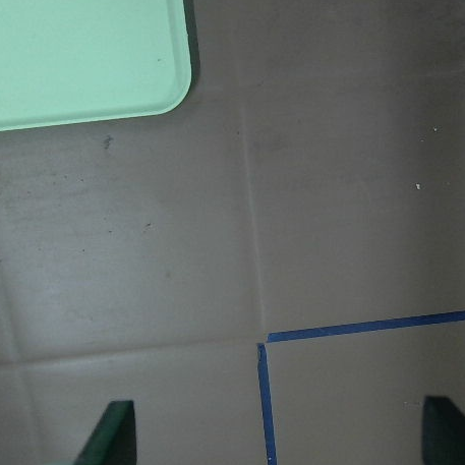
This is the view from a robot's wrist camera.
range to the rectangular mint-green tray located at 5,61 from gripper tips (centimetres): 37.5
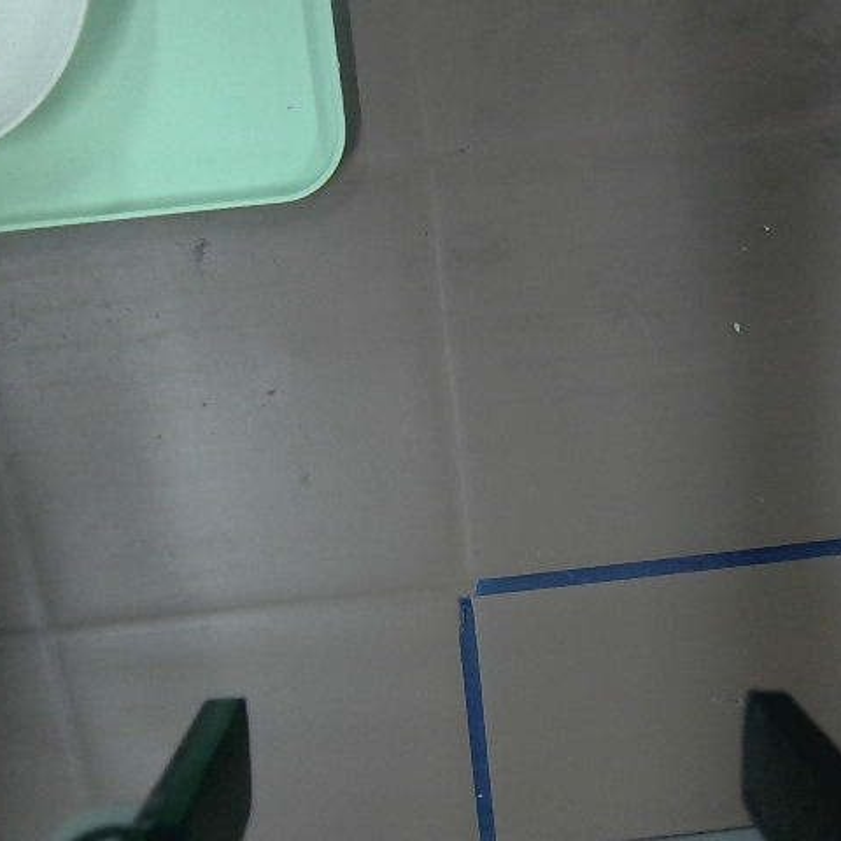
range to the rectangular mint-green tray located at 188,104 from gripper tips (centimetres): 34.3
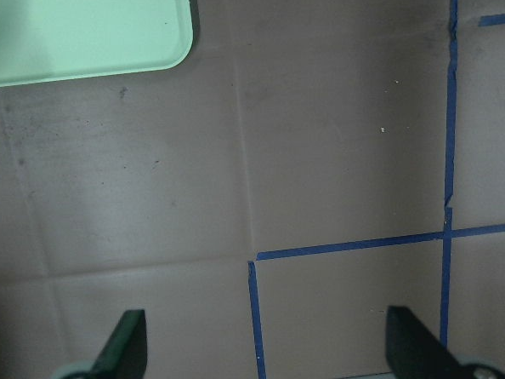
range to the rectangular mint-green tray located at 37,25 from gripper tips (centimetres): 37.4
